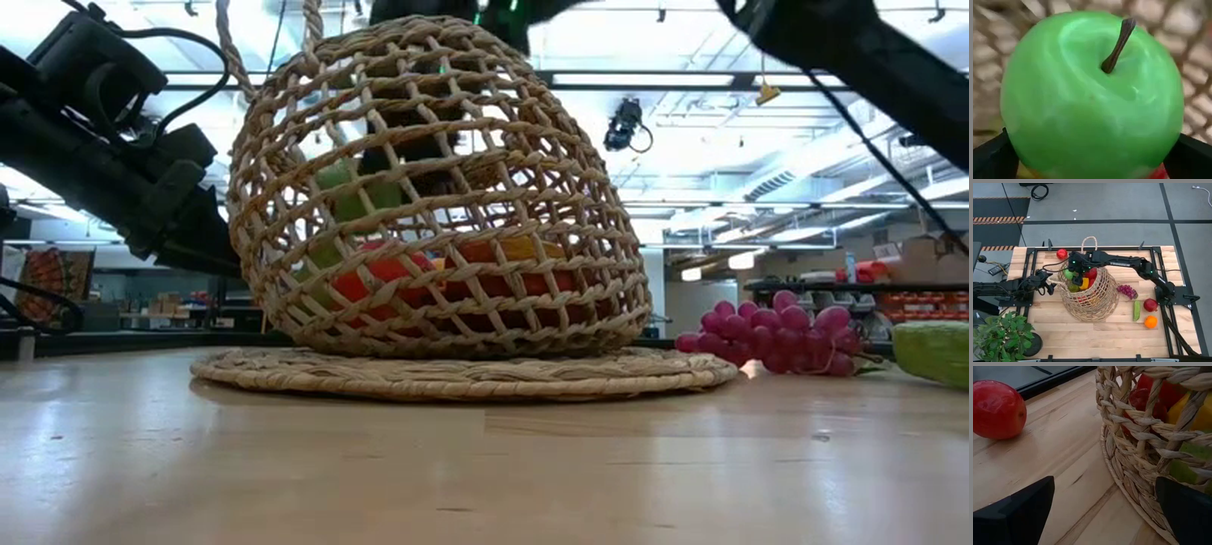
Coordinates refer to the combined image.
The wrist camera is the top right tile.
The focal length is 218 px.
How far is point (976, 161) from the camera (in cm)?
6.9
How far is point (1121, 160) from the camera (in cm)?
7.2
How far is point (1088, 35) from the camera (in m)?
0.079
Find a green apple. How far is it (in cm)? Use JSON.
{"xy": [1090, 103], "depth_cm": 6.9}
